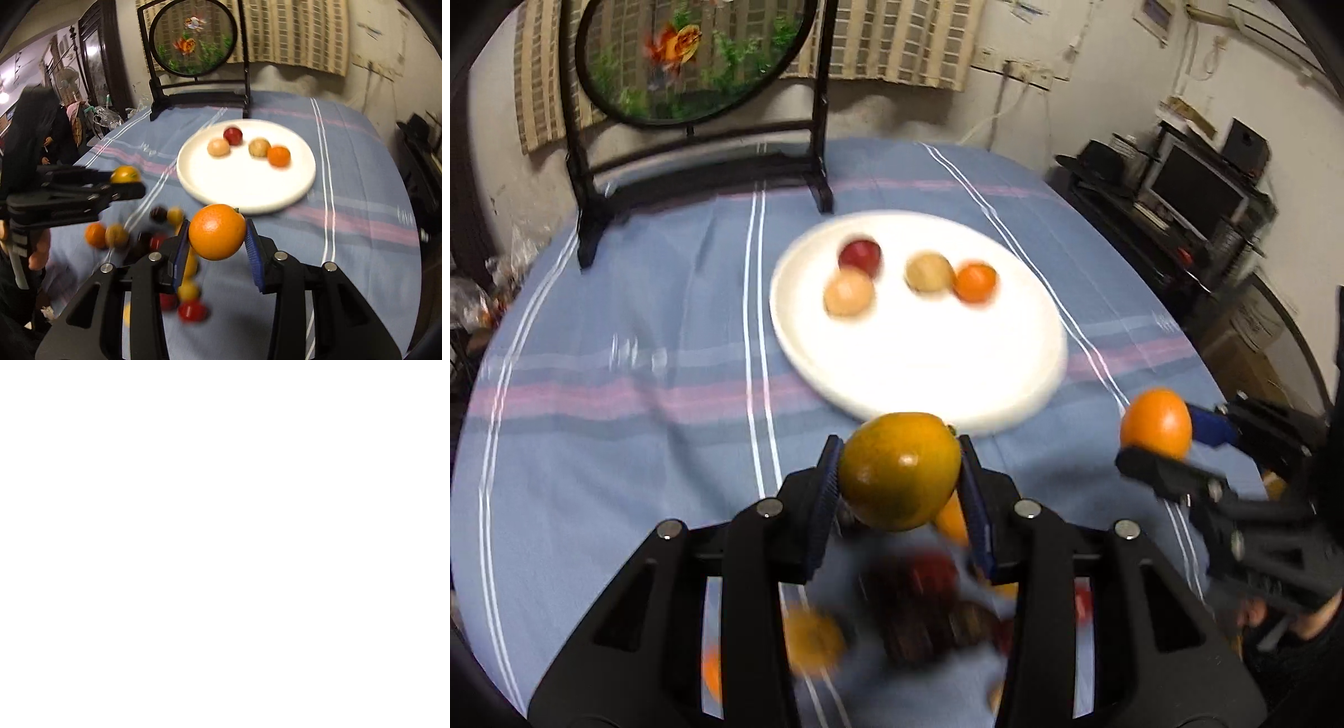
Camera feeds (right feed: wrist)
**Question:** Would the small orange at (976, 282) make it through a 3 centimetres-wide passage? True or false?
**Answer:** false

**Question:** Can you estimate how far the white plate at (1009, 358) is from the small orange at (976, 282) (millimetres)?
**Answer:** Just about 76 millimetres.

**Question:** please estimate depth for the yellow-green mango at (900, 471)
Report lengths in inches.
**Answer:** Roughly 4 inches from the viewpoint.

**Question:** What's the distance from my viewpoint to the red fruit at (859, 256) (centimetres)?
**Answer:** Roughly 29 centimetres from the viewpoint.

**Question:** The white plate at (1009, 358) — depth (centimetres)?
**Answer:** The white plate at (1009, 358) sits about 29 centimetres away.

